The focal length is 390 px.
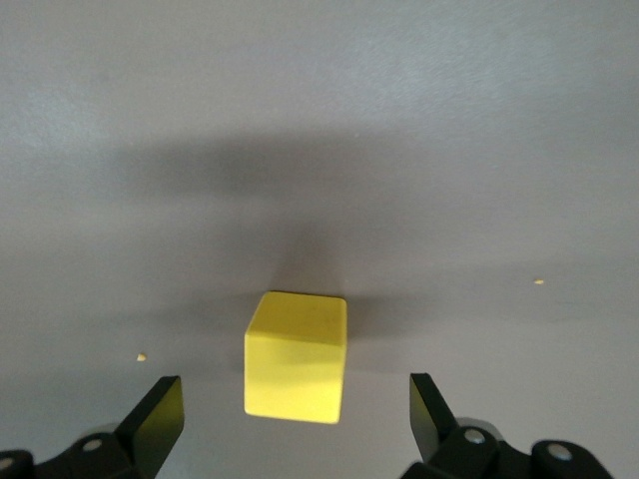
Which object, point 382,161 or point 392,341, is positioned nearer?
point 382,161

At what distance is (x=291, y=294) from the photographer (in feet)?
0.757

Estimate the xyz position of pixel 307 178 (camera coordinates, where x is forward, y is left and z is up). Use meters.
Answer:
(0.210, 0.008, 0.034)

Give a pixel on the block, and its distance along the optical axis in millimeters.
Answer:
[297,349], 191 millimeters

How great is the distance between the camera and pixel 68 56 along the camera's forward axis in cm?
19.9

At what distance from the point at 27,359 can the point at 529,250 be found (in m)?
0.332

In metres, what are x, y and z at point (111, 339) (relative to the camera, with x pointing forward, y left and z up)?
(0.254, 0.139, -0.065)

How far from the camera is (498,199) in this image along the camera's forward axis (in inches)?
8.09

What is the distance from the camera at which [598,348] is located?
0.752ft

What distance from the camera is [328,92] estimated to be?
19.5 cm

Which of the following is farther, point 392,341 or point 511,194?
point 392,341

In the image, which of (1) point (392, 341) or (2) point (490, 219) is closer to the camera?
(2) point (490, 219)

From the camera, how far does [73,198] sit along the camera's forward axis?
0.224m

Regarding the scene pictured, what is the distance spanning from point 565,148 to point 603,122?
0.066 ft

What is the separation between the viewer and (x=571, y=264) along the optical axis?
21.4cm

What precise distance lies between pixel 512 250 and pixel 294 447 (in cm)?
19.7

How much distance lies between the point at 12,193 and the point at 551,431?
1.206 ft

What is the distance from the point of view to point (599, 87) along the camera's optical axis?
0.606 feet
